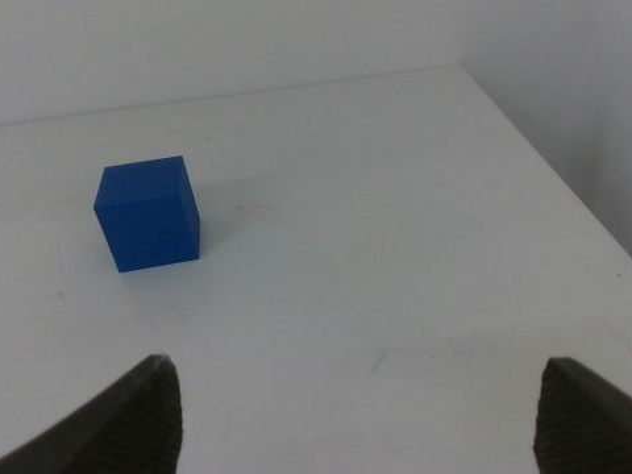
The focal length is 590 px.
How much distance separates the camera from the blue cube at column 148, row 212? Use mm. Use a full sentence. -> Seen from the camera, the blue cube at column 148, row 212 lies at a depth of 362 mm.
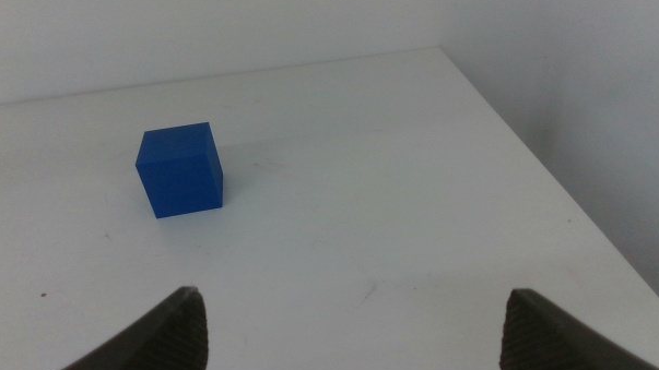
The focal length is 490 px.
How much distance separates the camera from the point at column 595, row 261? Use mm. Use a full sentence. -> Seen from the camera, the point at column 595, row 261 lies at a depth of 309 mm.
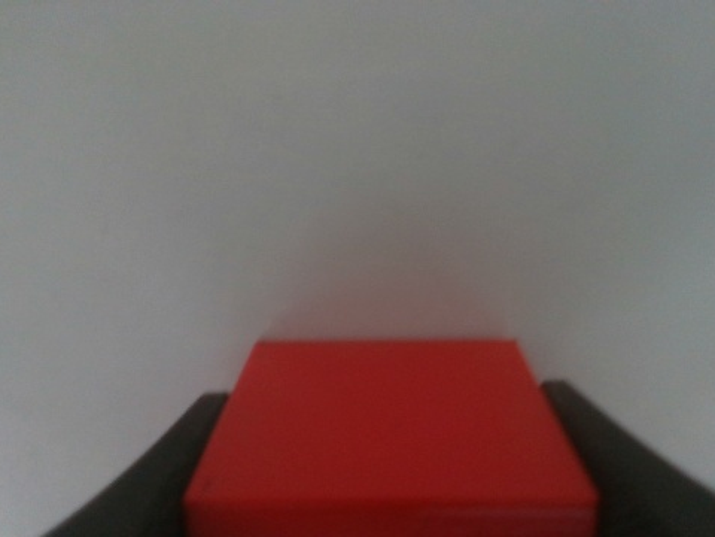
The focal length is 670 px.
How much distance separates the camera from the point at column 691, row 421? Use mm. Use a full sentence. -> Seen from the camera, the point at column 691, row 421 lies at a depth of 138 mm.
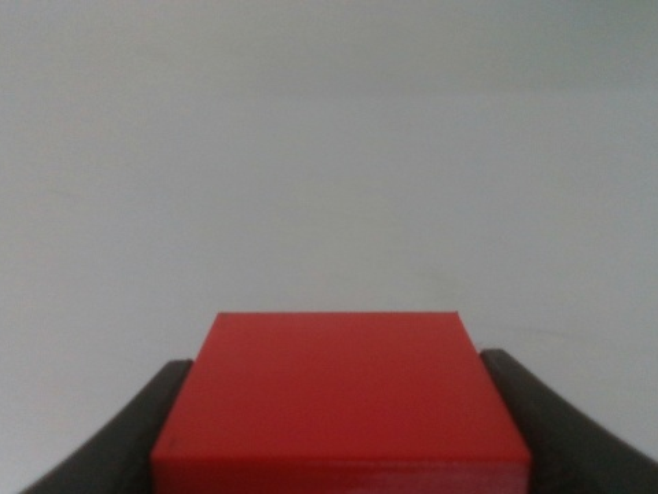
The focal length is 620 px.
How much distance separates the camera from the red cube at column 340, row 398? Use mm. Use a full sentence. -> Seen from the camera, the red cube at column 340, row 398 lies at a depth of 90 mm.
